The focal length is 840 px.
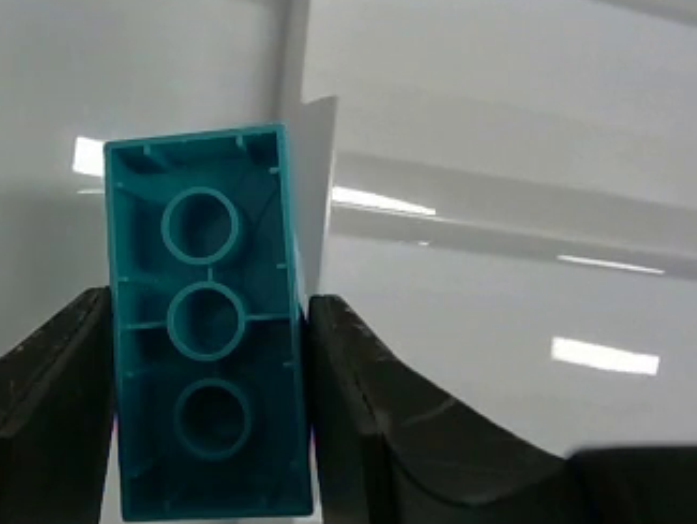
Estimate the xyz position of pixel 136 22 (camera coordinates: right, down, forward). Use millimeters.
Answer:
(-52, -59, 200)

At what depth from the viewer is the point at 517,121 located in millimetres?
244

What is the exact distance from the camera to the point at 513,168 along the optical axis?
0.24 metres

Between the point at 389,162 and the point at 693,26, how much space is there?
0.12 metres

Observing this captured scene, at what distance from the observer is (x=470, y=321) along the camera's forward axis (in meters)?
0.24

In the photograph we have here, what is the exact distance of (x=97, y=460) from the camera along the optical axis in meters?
0.12

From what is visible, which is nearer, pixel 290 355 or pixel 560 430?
pixel 290 355

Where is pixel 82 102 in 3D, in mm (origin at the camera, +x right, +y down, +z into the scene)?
(-64, -38, 195)

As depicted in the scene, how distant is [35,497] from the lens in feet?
0.29

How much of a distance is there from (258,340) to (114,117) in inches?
3.47

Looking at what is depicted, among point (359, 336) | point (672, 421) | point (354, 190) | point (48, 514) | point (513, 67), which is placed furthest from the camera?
point (672, 421)

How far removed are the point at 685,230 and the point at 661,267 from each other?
0.049 feet

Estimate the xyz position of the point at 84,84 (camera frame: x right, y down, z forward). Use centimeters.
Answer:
(-6.4, -4.3, 19.5)

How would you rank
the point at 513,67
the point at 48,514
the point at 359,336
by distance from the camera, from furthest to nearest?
the point at 513,67, the point at 359,336, the point at 48,514

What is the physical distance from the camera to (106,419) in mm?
132

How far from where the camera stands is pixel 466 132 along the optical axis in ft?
0.78

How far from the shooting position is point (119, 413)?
0.437ft

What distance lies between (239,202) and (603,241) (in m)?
0.15

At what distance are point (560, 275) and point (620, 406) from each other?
44 millimetres

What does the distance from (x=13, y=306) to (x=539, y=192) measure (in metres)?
0.15

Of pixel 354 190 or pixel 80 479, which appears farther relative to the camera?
pixel 354 190

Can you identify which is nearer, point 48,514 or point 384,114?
point 48,514

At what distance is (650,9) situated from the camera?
10.29 inches
